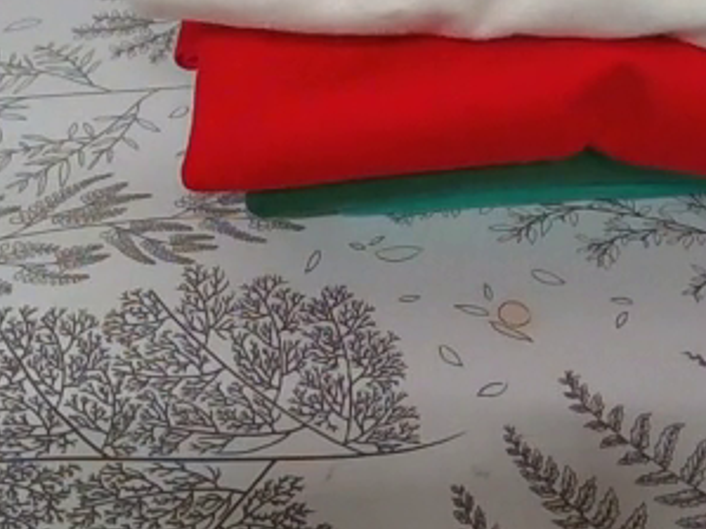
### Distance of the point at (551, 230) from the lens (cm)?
Roughly 23.3 cm

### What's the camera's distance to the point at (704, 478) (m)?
Roughly 0.189 m

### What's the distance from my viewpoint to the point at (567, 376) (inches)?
Roughly 8.1 in

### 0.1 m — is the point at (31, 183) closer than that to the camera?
No

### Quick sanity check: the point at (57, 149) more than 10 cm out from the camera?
Yes

